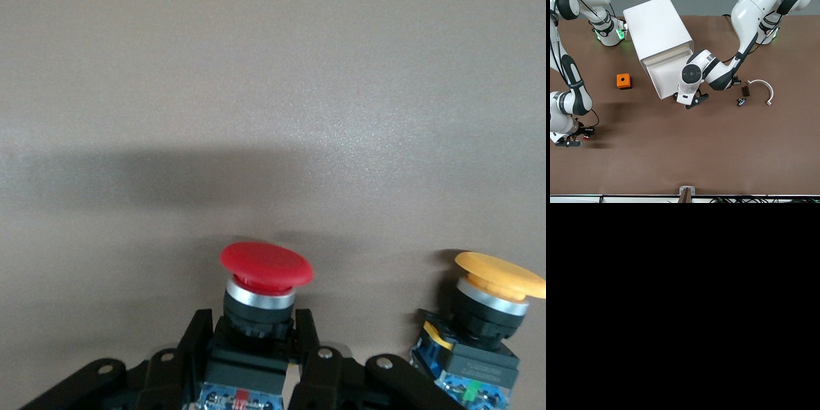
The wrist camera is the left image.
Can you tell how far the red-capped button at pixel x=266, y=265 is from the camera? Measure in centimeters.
12.7
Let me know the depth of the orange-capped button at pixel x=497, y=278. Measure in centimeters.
14.2
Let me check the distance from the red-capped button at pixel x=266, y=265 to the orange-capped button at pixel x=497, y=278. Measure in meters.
0.101
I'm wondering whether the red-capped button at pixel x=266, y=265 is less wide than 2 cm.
no
